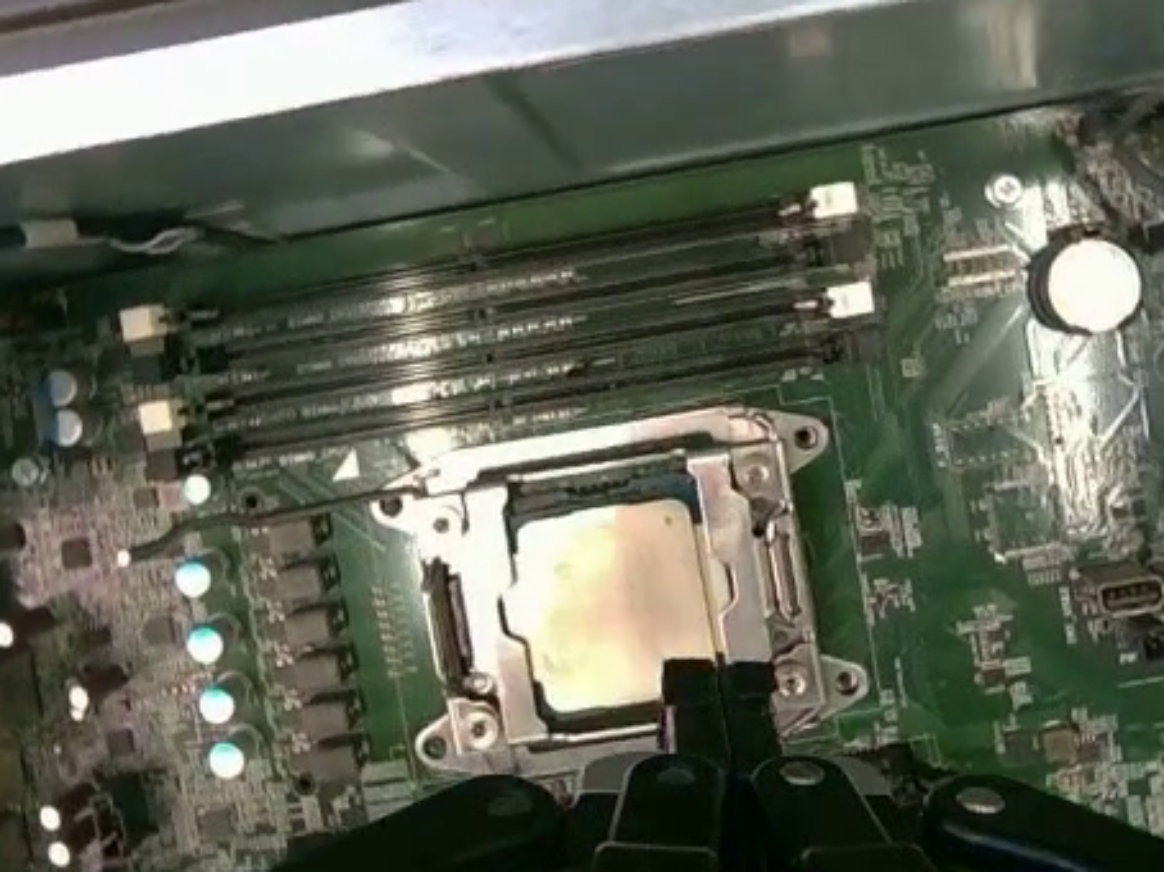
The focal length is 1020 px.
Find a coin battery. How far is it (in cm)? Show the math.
Location: (1093, 285)
Endpoints: (1026, 282), (1142, 282)
Apparent size = 1142 - 1026 = 116 px
True size: about 2.4 cm
Depth = focal length * true size / apparent size = 1020 * 2.4 / 116 = 21.1 cm
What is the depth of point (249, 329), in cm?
22.8
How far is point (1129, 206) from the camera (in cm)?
22.3
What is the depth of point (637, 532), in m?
0.220
